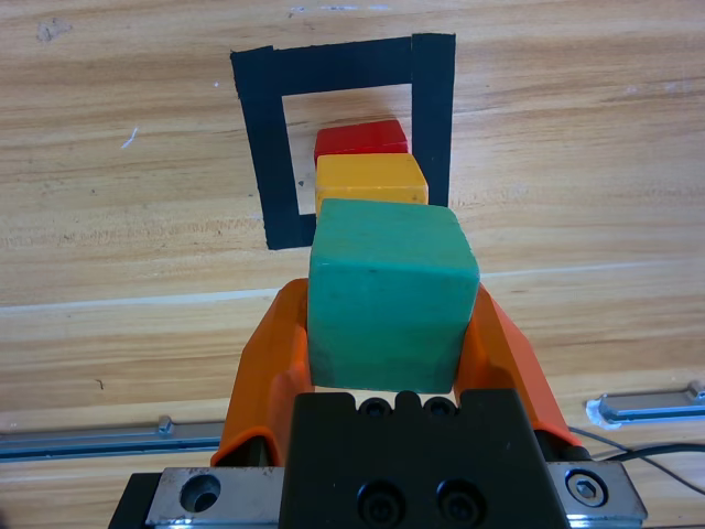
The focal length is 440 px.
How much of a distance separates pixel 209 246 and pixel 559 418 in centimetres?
20.7

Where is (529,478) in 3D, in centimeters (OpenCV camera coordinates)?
(2.6, 3.1, 6.3)

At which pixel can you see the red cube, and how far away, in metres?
(360, 139), 0.191 metres

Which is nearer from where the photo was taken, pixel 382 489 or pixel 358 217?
pixel 382 489

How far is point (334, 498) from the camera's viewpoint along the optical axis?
6.1 centimetres

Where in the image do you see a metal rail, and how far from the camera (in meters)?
[650,409], 0.307 meters

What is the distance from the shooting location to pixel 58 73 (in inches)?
7.85

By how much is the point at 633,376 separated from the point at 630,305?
0.220ft

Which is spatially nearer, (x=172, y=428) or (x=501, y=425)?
(x=501, y=425)

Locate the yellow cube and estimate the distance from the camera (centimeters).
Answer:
[369, 182], 14.8 centimeters

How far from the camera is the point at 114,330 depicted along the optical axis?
27.8 cm

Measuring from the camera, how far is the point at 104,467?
1.150ft

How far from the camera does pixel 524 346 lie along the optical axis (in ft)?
0.332

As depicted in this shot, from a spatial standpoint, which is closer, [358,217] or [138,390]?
[358,217]

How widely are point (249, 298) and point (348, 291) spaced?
17.5 centimetres

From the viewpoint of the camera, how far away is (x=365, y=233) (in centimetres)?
11.1

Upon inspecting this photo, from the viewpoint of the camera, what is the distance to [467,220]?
24.2 centimetres

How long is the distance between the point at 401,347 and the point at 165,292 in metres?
0.197

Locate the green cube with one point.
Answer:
(390,292)

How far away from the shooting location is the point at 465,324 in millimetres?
107

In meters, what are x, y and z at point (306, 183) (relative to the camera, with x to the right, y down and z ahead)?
(-0.024, -0.045, 0.229)
